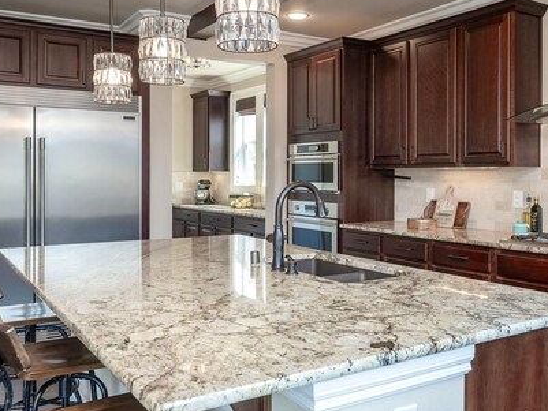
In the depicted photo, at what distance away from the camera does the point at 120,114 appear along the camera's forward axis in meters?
4.60

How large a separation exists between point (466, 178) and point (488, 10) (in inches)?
48.2

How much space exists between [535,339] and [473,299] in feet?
0.65

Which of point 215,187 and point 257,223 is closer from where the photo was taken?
point 257,223

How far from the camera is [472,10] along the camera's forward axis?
394cm

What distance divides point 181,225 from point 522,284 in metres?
5.11

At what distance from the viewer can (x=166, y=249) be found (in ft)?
9.77

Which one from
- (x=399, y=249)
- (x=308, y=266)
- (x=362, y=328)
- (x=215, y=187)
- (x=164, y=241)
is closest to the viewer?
(x=362, y=328)

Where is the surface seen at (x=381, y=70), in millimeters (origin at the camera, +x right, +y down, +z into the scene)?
(887, -1110, 4671)

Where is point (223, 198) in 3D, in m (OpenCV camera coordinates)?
(-0.67, -0.09, 7.64)

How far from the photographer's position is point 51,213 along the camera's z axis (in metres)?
4.33

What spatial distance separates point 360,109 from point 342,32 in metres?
0.91

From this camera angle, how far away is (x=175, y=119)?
778cm

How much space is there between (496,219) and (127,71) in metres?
2.74

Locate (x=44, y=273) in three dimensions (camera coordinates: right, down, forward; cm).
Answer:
(-89, 27, 224)

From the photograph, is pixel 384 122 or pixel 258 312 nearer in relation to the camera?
pixel 258 312

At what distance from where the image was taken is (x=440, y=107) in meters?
4.13

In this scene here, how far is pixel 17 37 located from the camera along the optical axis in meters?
4.32

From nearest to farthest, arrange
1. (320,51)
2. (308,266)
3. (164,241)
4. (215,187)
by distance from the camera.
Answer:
(308,266)
(164,241)
(320,51)
(215,187)

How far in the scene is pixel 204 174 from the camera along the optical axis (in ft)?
26.1

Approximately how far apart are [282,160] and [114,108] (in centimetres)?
161

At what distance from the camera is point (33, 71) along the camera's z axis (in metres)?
4.36

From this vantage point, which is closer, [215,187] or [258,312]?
[258,312]
